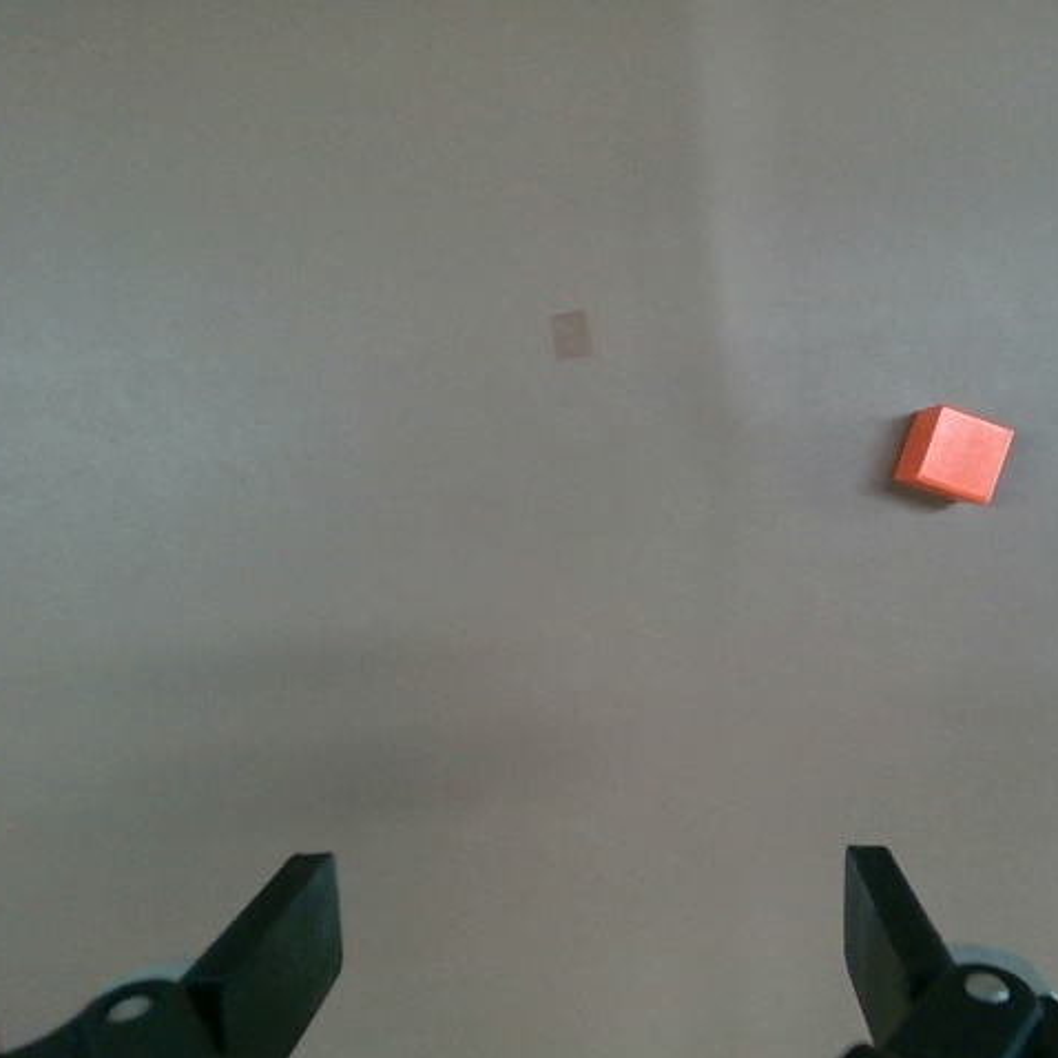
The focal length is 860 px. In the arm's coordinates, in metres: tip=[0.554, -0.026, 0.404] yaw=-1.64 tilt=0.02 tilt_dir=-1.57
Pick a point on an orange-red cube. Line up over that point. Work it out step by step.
Orange-red cube: pixel (957, 452)
Going straight down, the gripper lands at: (625, 581)
Gap right in the image ≈ 0.207 m
Gap up in the image ≈ 0.081 m
Image right, in the arm's axes = (cos(yaw), sin(yaw)) = (cos(-1.64), sin(-1.64)) = (-0.069, -0.998)
Image up, in the arm's axes = (-sin(yaw), cos(yaw)) = (0.998, -0.069)
Move = gap right × image right + gap up × image up = 0.207 × (-0.069, -0.998) + 0.081 × (0.998, -0.069) = (0.067, -0.212) m
Target = tip + move = (0.554, -0.026) + (0.067, -0.212) = (0.621, -0.238) m
Distance to move = √(0.067² + (-0.212)²) = 0.222 m
Lined up before the move (within 0.02 m)? 0.222 ≥ 0.02, so no
